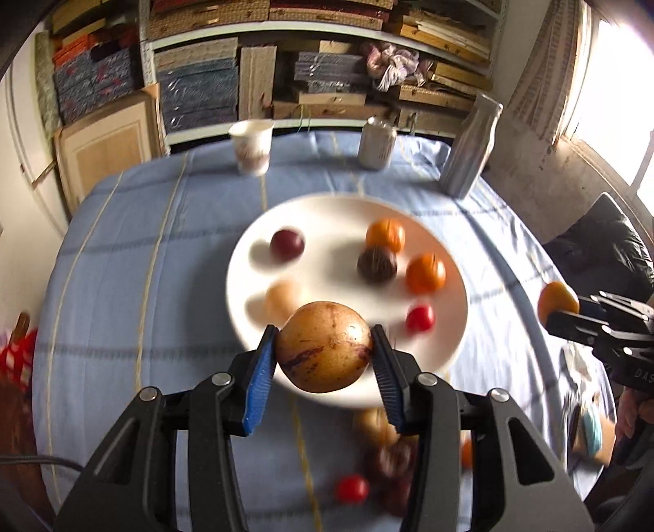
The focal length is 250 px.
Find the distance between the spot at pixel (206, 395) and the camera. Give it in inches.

Its depth is about 2.6 in.

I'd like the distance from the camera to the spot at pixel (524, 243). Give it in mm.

364 mm.

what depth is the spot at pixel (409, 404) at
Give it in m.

Approximately 0.070 m.

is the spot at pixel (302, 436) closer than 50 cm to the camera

Yes.

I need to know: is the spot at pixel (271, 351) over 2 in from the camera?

Yes.

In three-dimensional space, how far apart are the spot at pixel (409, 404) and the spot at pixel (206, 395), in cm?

approx 6.5 cm

